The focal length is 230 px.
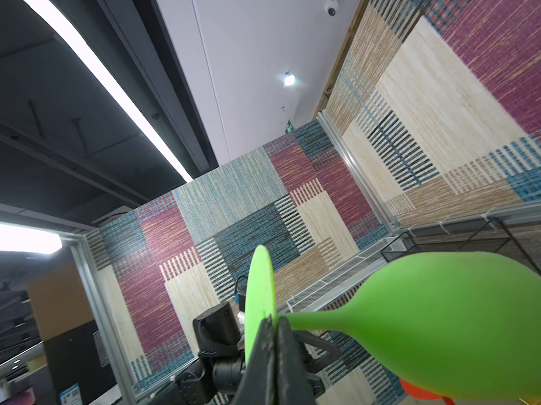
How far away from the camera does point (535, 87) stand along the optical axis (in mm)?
377

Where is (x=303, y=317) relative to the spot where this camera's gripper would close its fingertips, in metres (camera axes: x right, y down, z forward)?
(0.015, 0.001, 0.012)

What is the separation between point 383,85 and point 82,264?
3.477 ft

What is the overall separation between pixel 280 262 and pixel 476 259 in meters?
0.746

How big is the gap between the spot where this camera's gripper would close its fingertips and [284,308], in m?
0.744

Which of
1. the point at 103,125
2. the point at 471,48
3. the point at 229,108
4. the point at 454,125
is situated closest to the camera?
the point at 471,48

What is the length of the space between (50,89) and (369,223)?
2.960 metres

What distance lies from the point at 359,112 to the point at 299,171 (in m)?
0.295

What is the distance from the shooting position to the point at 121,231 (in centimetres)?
81.2

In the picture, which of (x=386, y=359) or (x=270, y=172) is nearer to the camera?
(x=386, y=359)

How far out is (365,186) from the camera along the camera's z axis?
3.006ft

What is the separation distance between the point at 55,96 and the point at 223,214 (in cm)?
255.3

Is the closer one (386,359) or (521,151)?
(386,359)

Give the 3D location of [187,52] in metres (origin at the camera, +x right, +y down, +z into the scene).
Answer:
(-0.632, -1.070, 1.735)

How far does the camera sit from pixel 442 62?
477 millimetres

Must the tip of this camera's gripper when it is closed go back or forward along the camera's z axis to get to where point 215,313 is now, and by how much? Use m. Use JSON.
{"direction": "forward", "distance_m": 0.270}

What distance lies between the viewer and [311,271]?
0.845m

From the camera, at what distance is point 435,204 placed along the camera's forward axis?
67.8 centimetres

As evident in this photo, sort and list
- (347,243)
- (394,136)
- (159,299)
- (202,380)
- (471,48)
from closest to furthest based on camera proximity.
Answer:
(202,380) < (471,48) < (394,136) < (159,299) < (347,243)

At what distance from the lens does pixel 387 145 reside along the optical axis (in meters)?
0.730

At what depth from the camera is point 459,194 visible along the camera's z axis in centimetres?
59.5

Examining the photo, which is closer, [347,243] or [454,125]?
[454,125]

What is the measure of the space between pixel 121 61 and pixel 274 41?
1508mm

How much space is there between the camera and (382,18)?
542 mm

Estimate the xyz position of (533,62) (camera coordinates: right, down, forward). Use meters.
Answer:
(0.430, -0.214, 0.365)

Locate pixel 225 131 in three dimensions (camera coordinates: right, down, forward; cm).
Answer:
(-56.2, -82.3, 282.1)

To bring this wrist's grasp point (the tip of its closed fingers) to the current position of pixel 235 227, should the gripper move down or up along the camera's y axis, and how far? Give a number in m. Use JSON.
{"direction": "down", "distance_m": 0.039}
